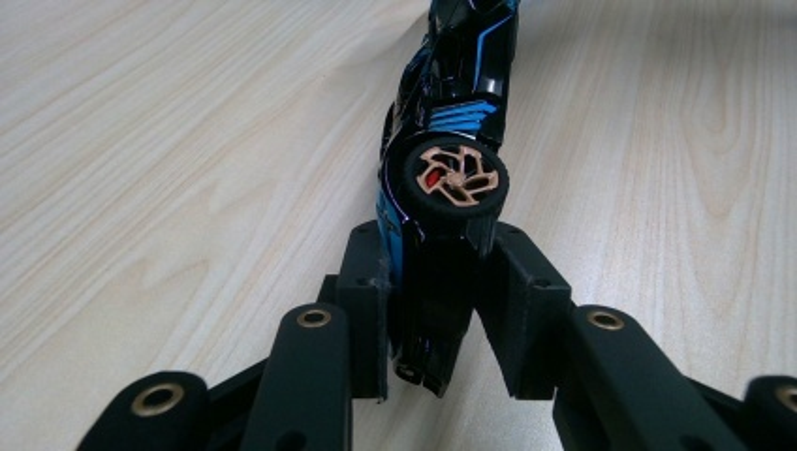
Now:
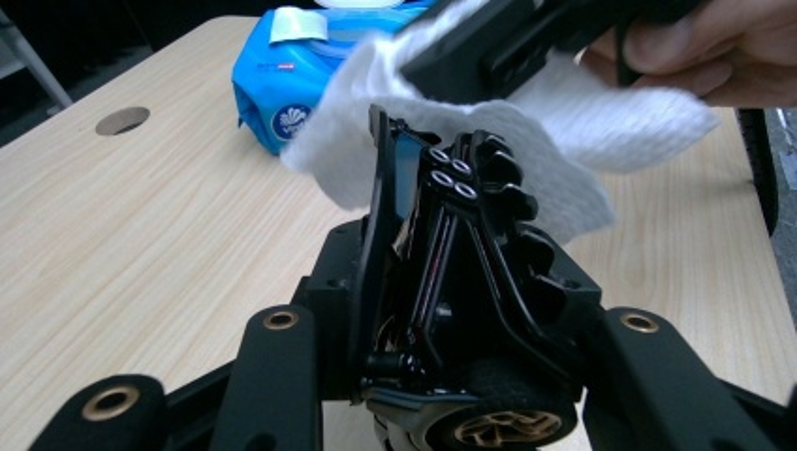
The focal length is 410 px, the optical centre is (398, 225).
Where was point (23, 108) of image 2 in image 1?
out of view
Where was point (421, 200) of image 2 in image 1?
moved
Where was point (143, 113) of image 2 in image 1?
out of view
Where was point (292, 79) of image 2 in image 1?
out of view
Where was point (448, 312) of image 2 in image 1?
moved
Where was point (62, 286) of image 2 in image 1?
[20, 87]
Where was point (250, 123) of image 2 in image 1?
out of view
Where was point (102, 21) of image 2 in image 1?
out of view
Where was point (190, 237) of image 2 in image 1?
[178, 51]
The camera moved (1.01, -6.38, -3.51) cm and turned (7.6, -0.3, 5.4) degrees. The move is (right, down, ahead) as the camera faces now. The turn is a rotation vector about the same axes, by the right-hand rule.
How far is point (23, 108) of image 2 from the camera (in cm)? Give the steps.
Match in image 1: out of view, so can't triangulate
Depth by eye ≈ 180.8 cm
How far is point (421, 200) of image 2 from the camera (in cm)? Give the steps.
Match in image 1: it moved, so can't triangulate
Depth by eye ≈ 7.9 cm
